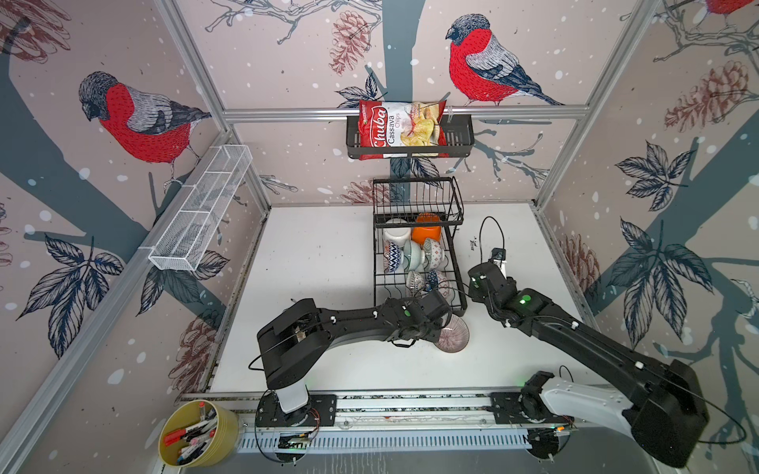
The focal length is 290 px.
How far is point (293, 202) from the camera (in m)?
1.27
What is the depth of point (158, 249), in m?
0.65
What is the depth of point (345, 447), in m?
0.70
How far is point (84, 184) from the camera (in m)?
0.55
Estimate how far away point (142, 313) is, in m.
0.66
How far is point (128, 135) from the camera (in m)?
0.64
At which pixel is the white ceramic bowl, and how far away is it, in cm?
(397, 231), 104.2 cm
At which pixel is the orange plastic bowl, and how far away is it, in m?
(419, 234), 1.053 m
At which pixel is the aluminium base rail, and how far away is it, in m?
(425, 420), 0.735 m
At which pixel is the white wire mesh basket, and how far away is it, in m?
(184, 242), 0.717 m
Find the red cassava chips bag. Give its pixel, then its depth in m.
(381, 124), 0.894 m
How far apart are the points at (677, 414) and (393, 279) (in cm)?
70.3
